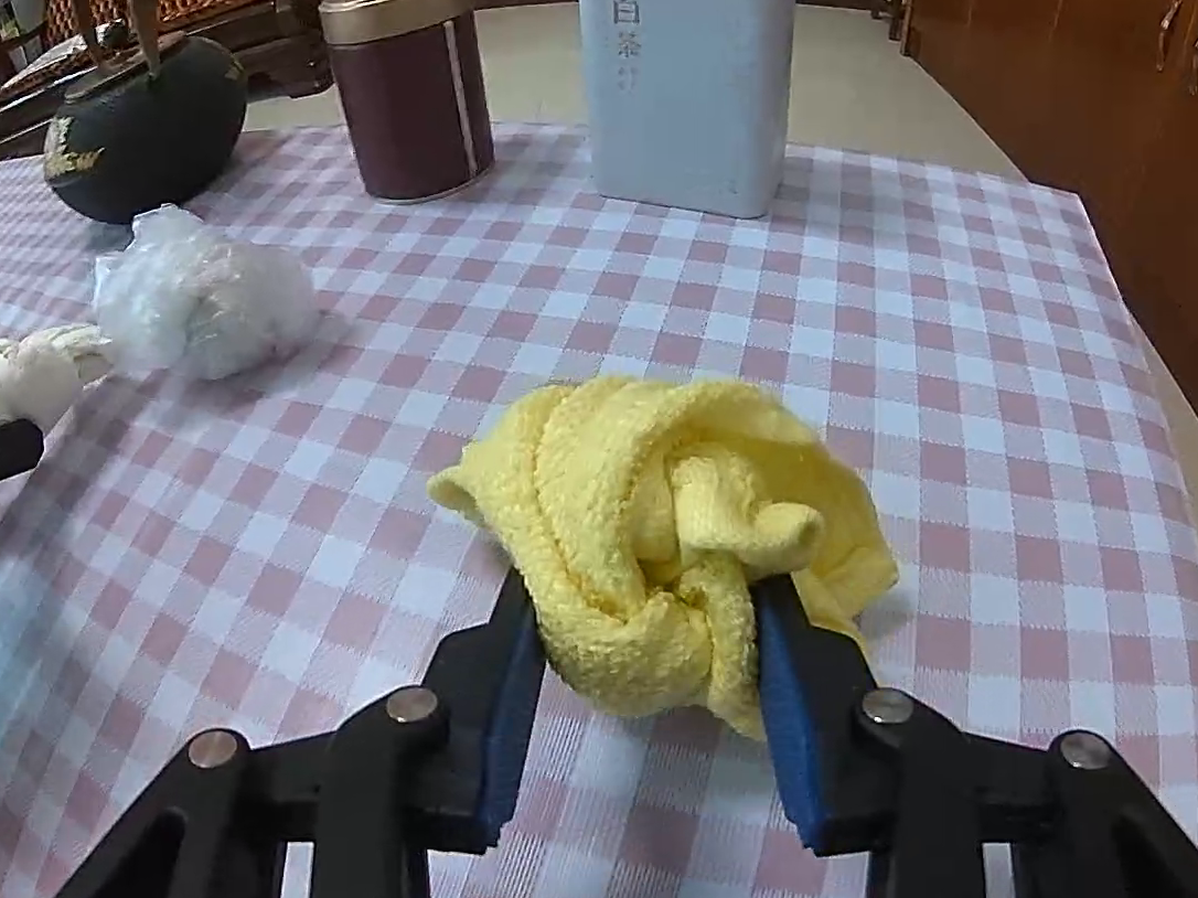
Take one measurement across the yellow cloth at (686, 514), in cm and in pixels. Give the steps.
Real size ≈ 5.9 cm
Opposite edges: (548, 656), (787, 411)
Size in the image = √((787 - 548)² + (656 - 411)²) = 342 px
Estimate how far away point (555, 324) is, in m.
0.232
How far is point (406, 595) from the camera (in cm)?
16.2
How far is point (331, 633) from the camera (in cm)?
15.4
